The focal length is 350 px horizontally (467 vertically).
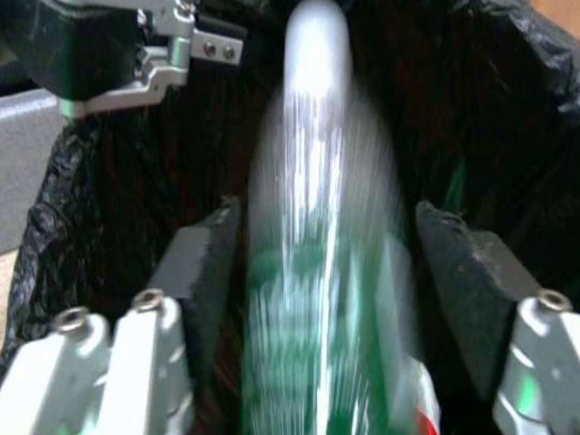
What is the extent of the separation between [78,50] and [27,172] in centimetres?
55.4

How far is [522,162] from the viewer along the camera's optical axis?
0.173 meters

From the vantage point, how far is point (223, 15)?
0.175m

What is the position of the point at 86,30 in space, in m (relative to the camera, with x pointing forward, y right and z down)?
(0.125, -0.072, -0.050)

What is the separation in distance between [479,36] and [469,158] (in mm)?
51

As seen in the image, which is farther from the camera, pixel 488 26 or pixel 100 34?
pixel 488 26

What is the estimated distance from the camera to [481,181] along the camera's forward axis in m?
0.192

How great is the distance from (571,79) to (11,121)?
0.663 m

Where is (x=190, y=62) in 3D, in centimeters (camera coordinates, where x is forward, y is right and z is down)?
(17.0, -4.8, -5.6)

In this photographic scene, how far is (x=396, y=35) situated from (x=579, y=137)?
9.3 centimetres

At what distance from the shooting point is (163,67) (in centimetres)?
15.3

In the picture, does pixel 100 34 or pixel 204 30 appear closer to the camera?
pixel 100 34

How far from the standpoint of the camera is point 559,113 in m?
0.151

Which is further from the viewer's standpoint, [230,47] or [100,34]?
[230,47]

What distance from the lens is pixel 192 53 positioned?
166 millimetres

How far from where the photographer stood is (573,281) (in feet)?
0.513

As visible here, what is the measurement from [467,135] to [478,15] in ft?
0.158

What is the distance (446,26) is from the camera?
171mm

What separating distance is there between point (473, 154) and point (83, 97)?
190 mm

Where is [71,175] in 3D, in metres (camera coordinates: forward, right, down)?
(0.192, -0.119, -0.017)

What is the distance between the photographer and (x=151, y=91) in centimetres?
15.1
